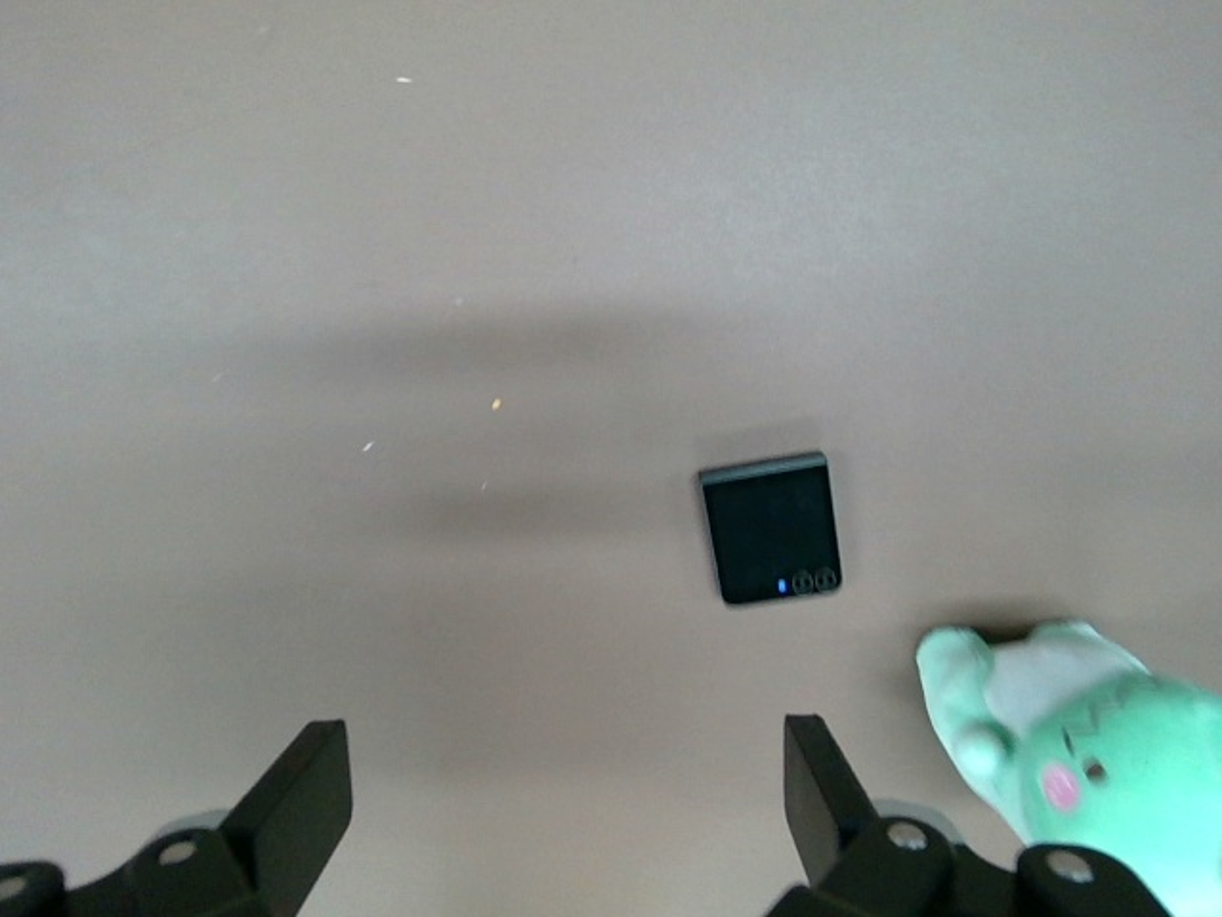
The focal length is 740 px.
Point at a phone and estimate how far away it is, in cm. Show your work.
Pixel: (770, 514)
Endpoints: (761, 460), (784, 598)
Apparent size = √((784 − 761)² + (598 − 460)²) = 140 px
Actual size ≈ 8.4 cm
Distance from the camera = focal length × actual size ÷ apparent size = 740 × 8.4 ÷ 140 = 44.4 cm
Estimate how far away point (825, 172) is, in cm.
38.5
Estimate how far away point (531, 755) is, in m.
0.49
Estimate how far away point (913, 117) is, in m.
0.38
